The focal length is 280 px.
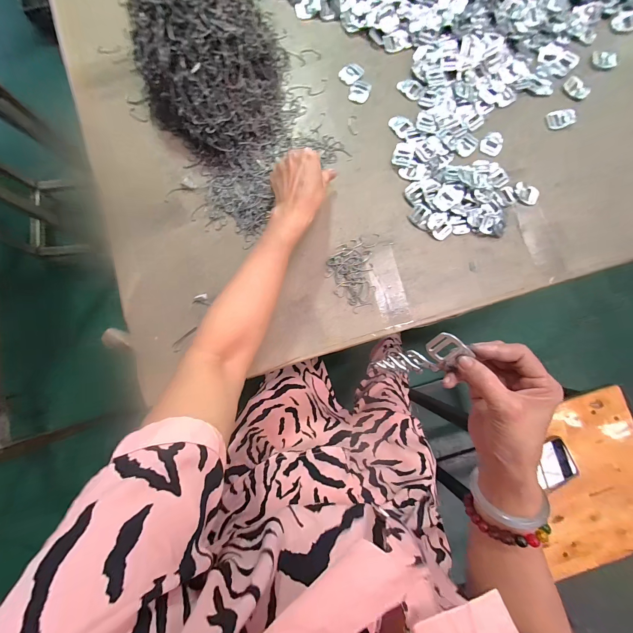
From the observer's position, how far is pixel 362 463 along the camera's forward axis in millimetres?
437

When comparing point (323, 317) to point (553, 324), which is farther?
point (553, 324)

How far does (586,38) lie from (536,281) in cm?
42.8

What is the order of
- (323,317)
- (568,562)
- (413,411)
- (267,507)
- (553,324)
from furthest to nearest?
(553,324)
(413,411)
(568,562)
(323,317)
(267,507)

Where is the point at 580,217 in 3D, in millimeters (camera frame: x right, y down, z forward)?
(428, -161, 462)

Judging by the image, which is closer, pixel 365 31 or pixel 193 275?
pixel 193 275

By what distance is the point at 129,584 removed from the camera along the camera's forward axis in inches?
4.71

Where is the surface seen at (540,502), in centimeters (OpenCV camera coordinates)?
(20.2, 16.8, 25.7)

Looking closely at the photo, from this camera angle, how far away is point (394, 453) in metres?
0.500

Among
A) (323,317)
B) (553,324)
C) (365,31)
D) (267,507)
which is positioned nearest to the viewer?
(267,507)

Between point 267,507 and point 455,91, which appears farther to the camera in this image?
point 455,91

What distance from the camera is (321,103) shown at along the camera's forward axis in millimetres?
473

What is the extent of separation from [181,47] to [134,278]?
319 millimetres

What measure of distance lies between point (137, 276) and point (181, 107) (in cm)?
25.2

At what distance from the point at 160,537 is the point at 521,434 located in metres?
0.265

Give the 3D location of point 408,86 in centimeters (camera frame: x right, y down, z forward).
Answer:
(15.2, -37.9, 47.0)

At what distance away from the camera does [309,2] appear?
1.581 feet

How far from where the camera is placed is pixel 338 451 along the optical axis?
0.424 metres

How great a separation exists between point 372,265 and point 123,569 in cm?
40.4

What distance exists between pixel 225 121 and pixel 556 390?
522 millimetres

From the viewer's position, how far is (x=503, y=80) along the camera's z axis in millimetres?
464

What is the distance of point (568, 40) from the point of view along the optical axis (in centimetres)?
47.6

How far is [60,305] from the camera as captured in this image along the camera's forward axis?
4.093 ft
